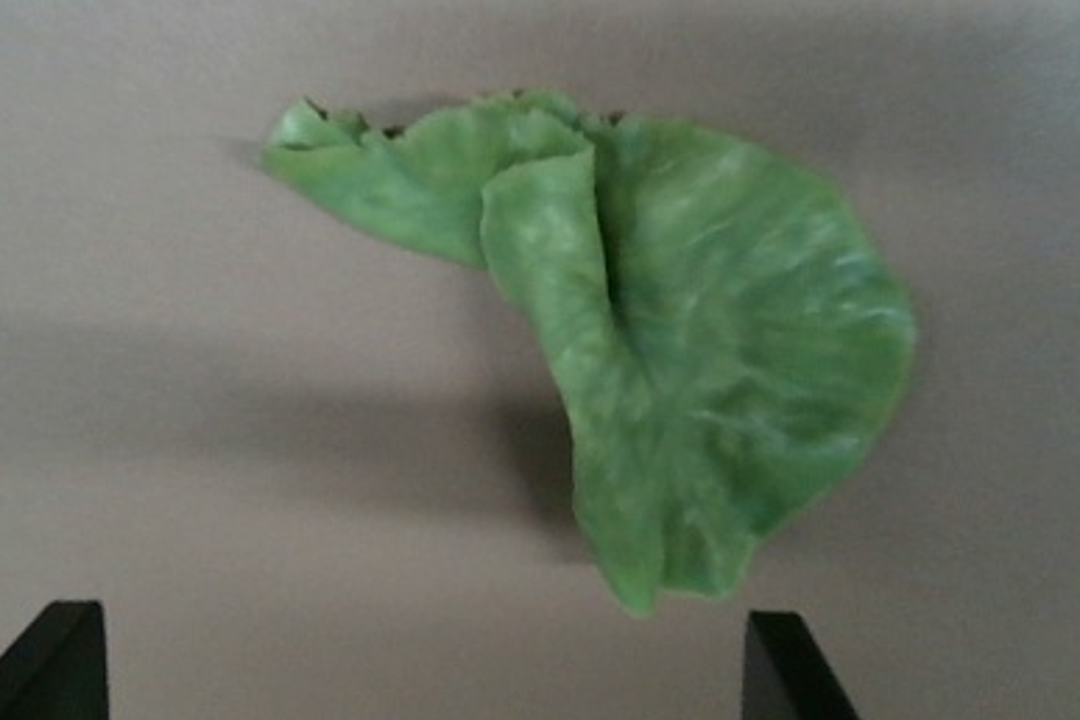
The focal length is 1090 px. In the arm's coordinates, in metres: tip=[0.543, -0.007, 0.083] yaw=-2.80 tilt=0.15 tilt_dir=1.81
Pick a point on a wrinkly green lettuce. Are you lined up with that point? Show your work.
Wrinkly green lettuce: pixel (668, 330)
Going straight down, the gripper lands at: (455, 431)
Offset right in the picture ≈ 0.048 m
Offset up in the picture ≈ 0.027 m
Picture right, in the arm's axes = (cos(yaw), sin(yaw)) = (cos(-2.80), sin(-2.80)) = (-0.942, -0.335)
Picture up, in the arm's axes = (-sin(yaw), cos(yaw)) = (0.335, -0.942)
Move = offset right · picture right + offset up · picture up = 0.048 · (-0.942, -0.335) + 0.027 · (0.335, -0.942) = (-0.036, -0.042) m
New position = tip + move = (0.543, -0.007) + (-0.036, -0.042) = (0.507, -0.049) m
Distance to move = √((-0.036)² + (-0.042)²) = 0.055 m
Lined up (within 0.02 m)? 0.055 ≥ 0.02, so no
